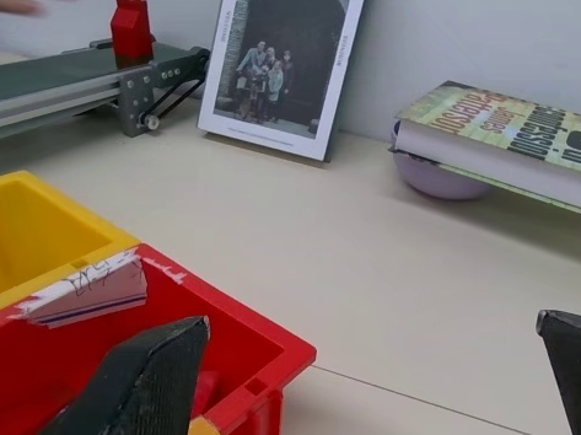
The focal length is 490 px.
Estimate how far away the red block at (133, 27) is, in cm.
54.0
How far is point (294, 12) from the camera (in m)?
0.536
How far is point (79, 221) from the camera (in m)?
0.277
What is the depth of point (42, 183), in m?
0.301
